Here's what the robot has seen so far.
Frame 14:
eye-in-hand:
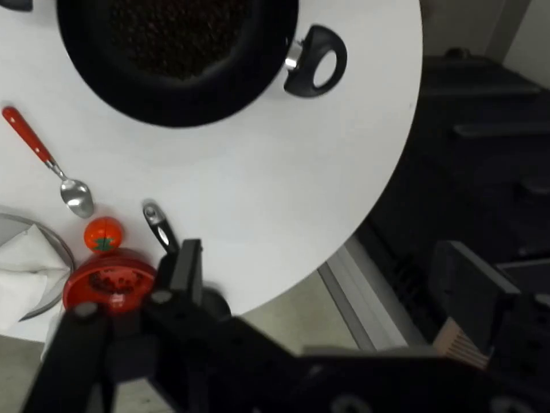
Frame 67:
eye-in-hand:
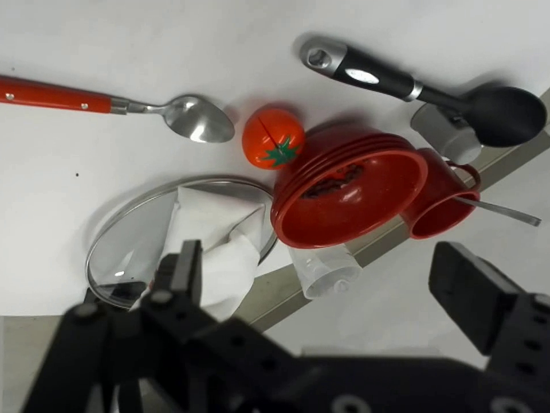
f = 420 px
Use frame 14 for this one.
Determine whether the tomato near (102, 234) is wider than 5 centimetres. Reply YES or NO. YES
